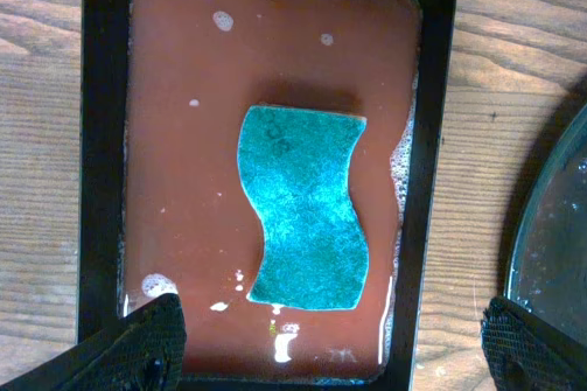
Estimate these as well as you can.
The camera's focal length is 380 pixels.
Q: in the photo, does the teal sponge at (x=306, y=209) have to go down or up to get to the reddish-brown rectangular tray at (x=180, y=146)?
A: up
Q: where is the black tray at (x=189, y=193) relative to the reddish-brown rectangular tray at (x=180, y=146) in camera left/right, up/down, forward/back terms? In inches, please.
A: right 0.2 in / down 1.1 in / forward 0.2 in
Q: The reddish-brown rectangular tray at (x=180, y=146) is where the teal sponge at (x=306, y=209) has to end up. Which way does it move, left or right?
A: left
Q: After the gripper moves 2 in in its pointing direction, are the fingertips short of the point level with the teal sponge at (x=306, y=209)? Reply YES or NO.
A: YES
